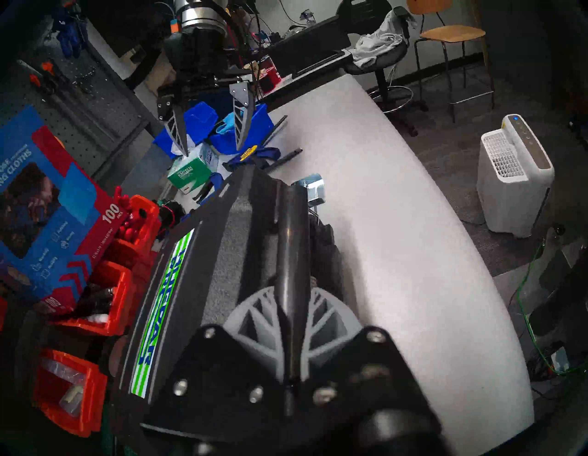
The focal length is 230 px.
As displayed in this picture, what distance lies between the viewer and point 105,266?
29.3cm

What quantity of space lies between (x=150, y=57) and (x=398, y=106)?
1.87 m

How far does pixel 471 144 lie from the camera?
134.6 cm

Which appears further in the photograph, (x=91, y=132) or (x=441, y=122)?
(x=441, y=122)

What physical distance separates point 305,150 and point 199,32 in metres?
0.31

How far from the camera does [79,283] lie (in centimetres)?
24.1

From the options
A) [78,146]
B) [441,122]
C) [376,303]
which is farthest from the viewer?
[441,122]

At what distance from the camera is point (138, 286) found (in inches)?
15.64

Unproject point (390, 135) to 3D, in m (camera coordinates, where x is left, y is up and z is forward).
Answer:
(-0.180, 0.174, 0.398)

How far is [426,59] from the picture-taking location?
195.1cm

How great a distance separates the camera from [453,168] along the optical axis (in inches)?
51.68

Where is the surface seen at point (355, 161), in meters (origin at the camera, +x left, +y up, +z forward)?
(-0.112, 0.122, 0.397)

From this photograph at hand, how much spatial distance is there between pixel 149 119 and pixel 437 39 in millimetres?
1809

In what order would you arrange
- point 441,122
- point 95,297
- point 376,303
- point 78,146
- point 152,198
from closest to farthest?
point 376,303 → point 95,297 → point 78,146 → point 152,198 → point 441,122

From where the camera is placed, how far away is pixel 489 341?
0.17 metres

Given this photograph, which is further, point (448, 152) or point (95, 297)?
point (448, 152)

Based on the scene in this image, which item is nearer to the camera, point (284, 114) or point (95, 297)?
point (95, 297)

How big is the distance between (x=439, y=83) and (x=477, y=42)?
0.77m

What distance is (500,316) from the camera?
174 mm

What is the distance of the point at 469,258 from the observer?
22.0cm

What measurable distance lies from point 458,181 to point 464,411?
146.2cm

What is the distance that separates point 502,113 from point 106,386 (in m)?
2.51

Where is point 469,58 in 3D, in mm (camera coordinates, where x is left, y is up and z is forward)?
(-1899, 1838, 1868)
